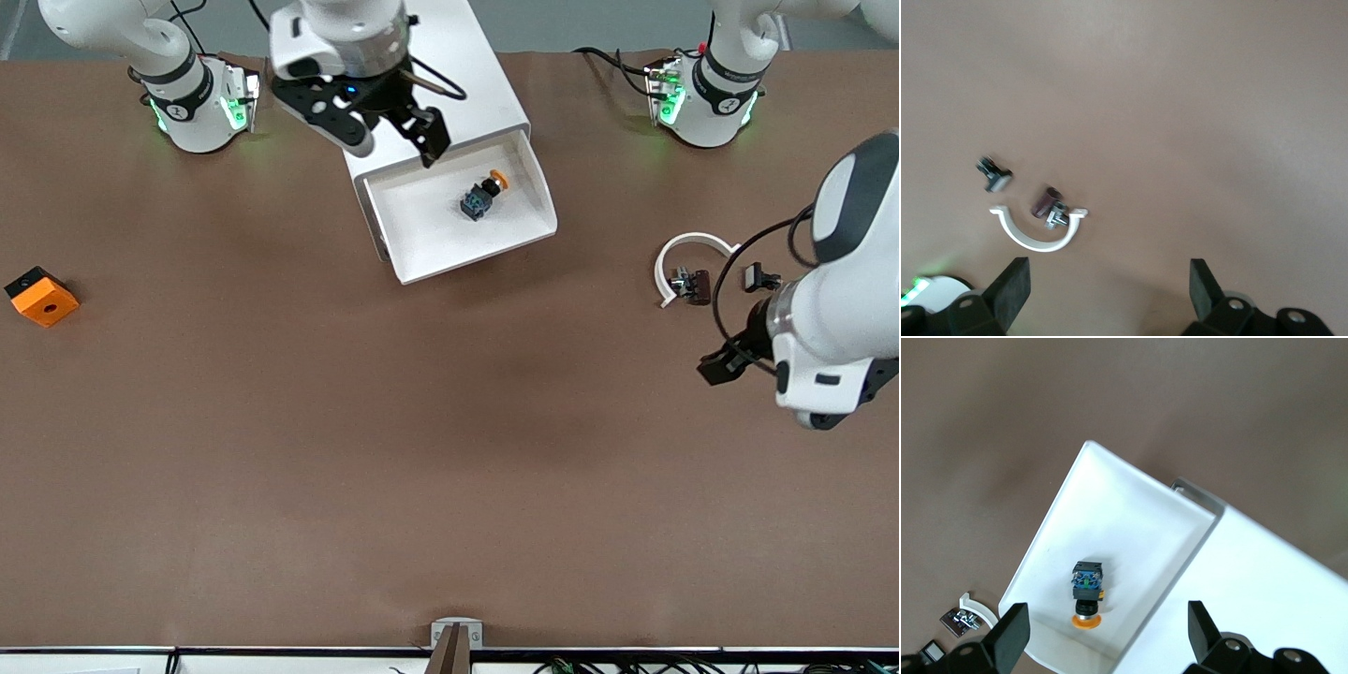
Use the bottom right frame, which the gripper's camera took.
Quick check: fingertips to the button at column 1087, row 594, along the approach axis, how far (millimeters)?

164 millimeters

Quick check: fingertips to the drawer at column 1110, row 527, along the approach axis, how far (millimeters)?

184 millimeters

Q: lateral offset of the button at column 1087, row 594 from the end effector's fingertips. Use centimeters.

3.6 centimeters left

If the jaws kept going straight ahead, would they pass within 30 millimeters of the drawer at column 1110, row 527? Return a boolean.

true

